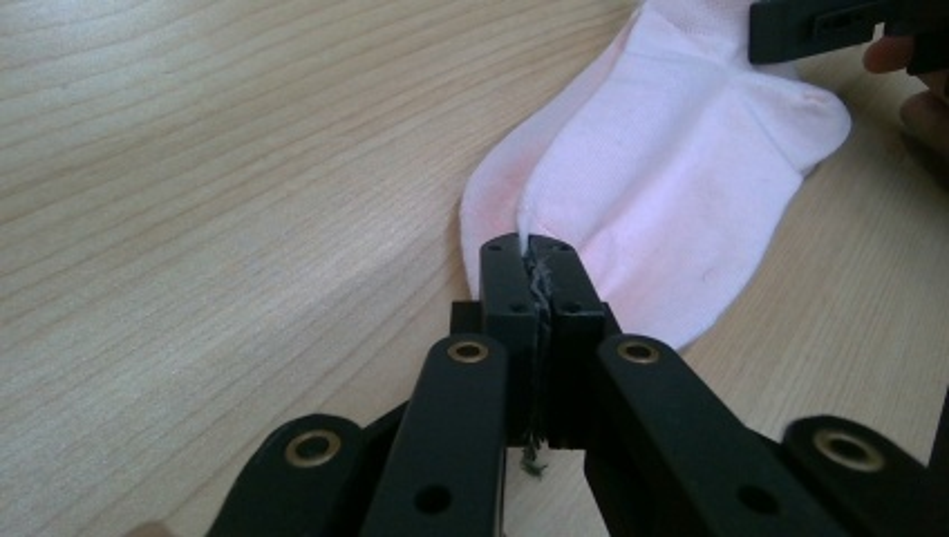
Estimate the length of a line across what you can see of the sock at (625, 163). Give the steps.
Actual size ~ 8.3 cm
Edges: (560, 95), (743, 285)
Size in the image = sqrt((743 - 560)**2 + (285 - 95)**2) = 264 px
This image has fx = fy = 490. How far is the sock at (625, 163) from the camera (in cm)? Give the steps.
Depth = focal length * actual size / size in the image = 490 * 8.3 / 264 = 15.4 cm
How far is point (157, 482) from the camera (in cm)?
8.6
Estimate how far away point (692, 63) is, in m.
0.18
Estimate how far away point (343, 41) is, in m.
0.14
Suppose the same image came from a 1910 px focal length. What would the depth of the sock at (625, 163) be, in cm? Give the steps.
Depth = focal length * actual size / size in the image = 1910 * 8.3 / 264 = 60.0 cm
